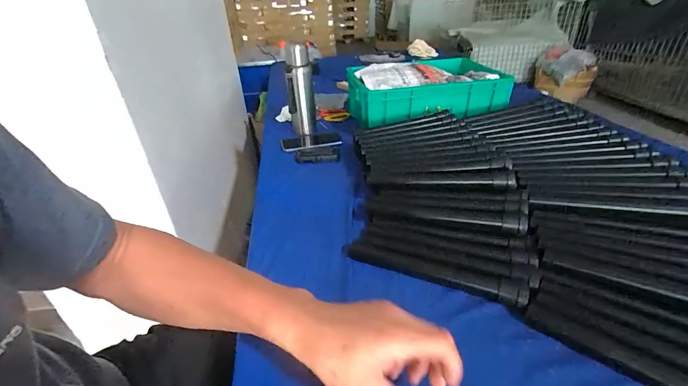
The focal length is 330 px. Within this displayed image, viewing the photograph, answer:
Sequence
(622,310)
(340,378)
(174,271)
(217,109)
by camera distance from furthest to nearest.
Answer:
(217,109) > (622,310) > (174,271) > (340,378)

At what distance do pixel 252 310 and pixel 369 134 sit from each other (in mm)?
565

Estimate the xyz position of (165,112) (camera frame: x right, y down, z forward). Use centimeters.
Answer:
(-87.6, -39.8, 163.9)

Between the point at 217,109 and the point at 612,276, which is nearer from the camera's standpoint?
the point at 612,276

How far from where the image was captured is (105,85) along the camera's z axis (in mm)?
713

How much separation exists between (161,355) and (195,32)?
1459 mm

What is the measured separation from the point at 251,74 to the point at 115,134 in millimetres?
1248

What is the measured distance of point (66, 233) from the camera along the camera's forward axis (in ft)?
0.892

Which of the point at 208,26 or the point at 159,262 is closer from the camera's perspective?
the point at 159,262

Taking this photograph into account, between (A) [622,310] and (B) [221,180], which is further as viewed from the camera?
(B) [221,180]

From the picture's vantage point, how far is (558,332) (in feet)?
1.270

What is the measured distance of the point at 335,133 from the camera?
97.8 cm

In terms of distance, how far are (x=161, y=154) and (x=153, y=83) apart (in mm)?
343

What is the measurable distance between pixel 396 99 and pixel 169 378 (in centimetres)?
71.1

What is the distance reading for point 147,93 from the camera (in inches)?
62.56

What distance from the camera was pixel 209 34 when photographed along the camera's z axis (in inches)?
60.83

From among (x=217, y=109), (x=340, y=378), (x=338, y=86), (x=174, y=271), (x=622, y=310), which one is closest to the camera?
(x=340, y=378)

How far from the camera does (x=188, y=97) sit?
5.376 feet

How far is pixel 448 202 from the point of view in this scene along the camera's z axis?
22.34 inches

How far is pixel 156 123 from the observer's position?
164.8cm

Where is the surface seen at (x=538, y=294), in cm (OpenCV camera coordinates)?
(24.7, 12.9, 42.3)

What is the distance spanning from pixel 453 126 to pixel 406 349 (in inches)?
23.48

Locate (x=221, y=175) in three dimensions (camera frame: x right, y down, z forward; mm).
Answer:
(-666, -94, 1808)
